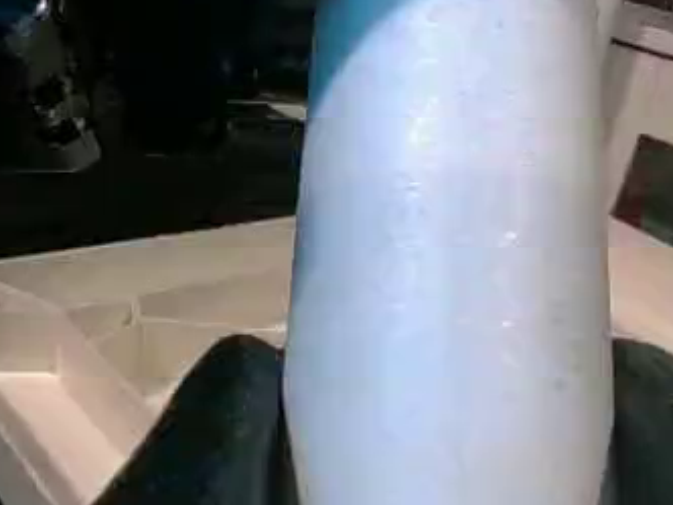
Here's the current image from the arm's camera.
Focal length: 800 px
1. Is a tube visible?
Yes
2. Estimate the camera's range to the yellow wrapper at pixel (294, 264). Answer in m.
This image doesn't seem to have a yellow wrapper in it.
